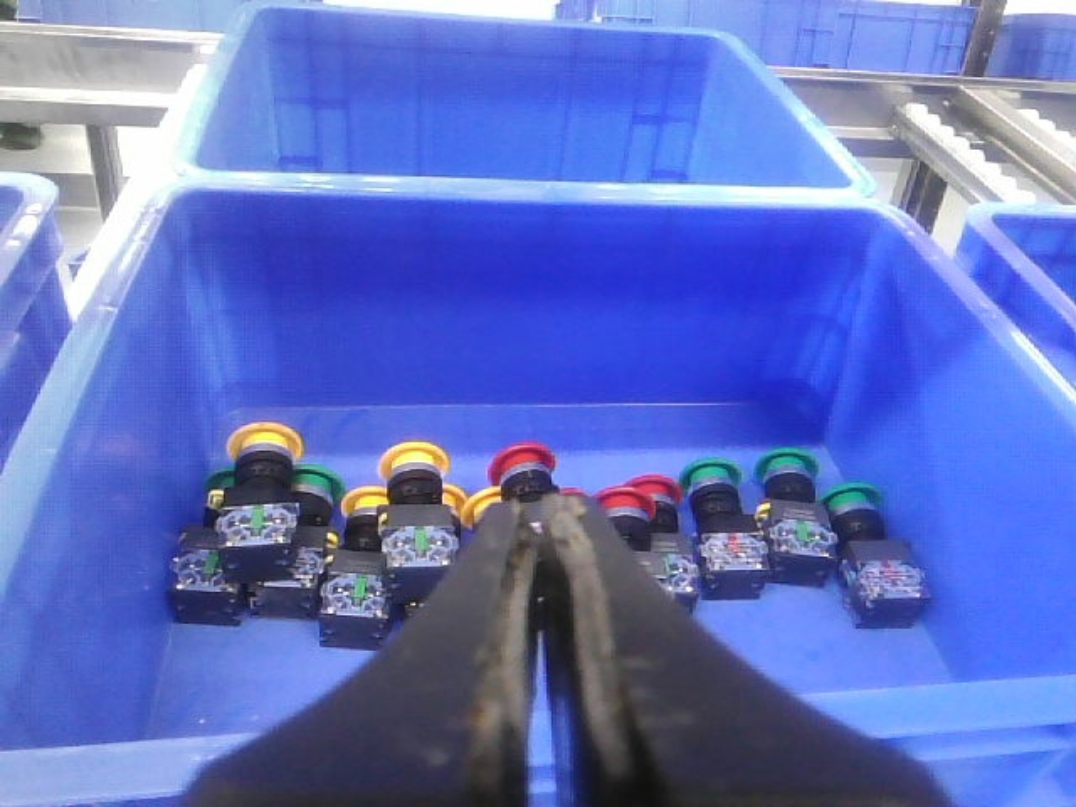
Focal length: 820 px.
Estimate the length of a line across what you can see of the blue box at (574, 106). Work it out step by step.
Real size ≈ 43.0 cm
Endpoints: (204, 85), (818, 121)
Size in the image = sqrt((818 - 204)^2 + (121 - 85)^2) = 615 px
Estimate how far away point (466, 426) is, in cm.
54.5
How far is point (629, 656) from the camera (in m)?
0.076
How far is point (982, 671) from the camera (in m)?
0.410
